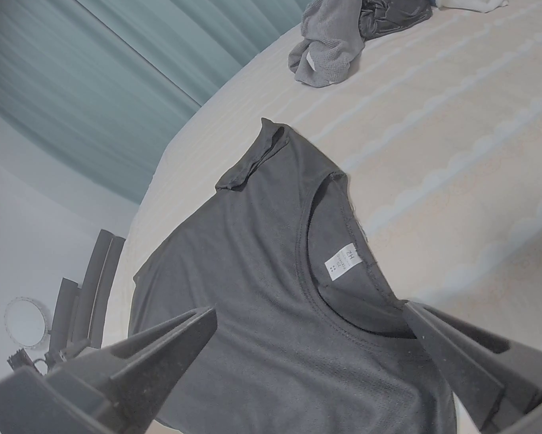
point (470, 134) camera distance (centimetres): 12.3
far object point (256, 282) vs point (295, 336): point (256, 282)
point (422, 253) distance from lens (centimetres): 12.7
which farther point (272, 327) vs point (384, 75): point (384, 75)
point (251, 288) depth (centimetres): 22.9
direct distance point (295, 336)–point (251, 288) (centimetres): 7.7
